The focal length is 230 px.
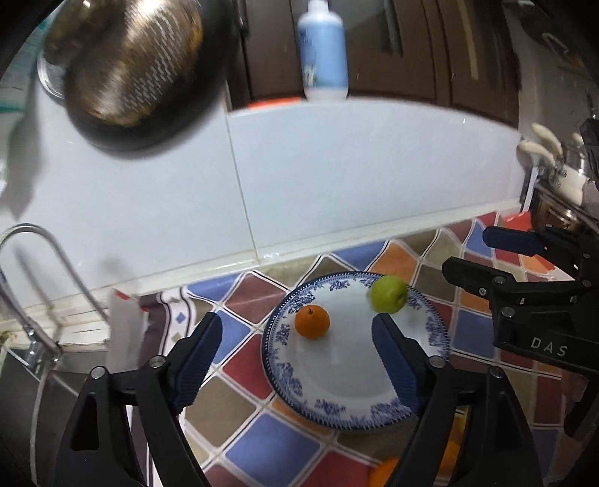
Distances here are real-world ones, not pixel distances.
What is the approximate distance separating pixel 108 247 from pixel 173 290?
0.126m

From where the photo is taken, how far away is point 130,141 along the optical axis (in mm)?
182

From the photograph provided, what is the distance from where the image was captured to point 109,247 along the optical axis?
0.259 meters

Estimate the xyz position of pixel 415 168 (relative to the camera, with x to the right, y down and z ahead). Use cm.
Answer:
(18.4, -13.2, 30.4)

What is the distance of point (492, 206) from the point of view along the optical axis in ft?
1.261

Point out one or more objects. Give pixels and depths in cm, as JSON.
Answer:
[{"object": "plate", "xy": [337, 408], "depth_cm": 18.1}]

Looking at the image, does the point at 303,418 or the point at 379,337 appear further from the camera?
the point at 303,418

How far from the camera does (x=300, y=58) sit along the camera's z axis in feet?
0.776

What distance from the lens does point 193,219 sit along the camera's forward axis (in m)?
0.276

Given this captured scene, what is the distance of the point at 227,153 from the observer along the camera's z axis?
0.240 metres

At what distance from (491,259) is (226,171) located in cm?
47.0

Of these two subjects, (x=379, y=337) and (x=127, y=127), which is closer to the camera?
(x=379, y=337)

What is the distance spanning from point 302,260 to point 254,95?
0.246 metres

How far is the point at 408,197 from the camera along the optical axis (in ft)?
1.083

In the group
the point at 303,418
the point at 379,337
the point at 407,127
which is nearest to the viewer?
the point at 379,337

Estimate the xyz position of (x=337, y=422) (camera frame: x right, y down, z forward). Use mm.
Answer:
(37, 153, 167)

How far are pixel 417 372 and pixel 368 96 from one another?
0.367 metres

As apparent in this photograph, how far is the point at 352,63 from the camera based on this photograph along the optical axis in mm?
254
